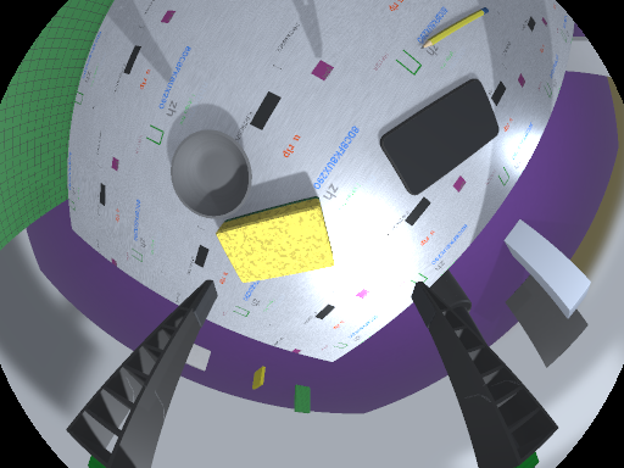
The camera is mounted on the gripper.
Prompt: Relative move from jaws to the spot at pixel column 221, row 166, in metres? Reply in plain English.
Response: 0.093 m to the left, 0.053 m up and 0.118 m forward in the gripper frame.

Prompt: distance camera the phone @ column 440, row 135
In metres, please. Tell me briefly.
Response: Close to 0.169 m.

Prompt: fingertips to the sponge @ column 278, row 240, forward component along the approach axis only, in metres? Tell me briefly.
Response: Approx. 0.100 m.

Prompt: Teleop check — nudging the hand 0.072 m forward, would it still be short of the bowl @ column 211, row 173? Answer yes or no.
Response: yes

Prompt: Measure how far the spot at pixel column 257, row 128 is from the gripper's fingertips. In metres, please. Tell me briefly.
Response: Approximately 0.158 m.

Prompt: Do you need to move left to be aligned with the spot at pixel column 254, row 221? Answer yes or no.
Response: yes

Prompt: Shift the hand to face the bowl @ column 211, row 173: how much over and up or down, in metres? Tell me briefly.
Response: Shift it 0.105 m to the left and 0.047 m up.

